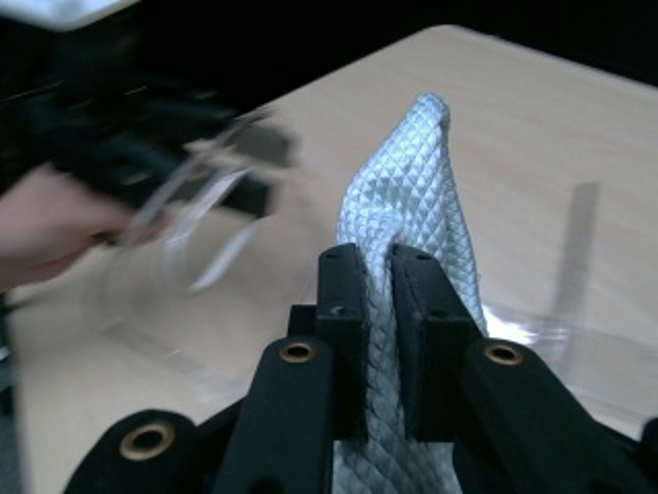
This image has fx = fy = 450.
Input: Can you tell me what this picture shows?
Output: Black gripper jaws pinch a pale blue textured cloth above a light wood table, while a hand with a blurry dark device and some clear plastic strips appear on the left.
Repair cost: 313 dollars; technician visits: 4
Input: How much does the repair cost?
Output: 313 dollars
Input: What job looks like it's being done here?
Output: A gripper seems to be picking up or handling a cloth at a table.
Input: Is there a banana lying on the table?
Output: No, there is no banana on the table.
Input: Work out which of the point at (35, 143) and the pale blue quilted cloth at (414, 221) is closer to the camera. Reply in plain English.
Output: Of the point at (35, 143) and the pale blue quilted cloth at (414, 221), nearest the camera position is the pale blue quilted cloth at (414, 221).
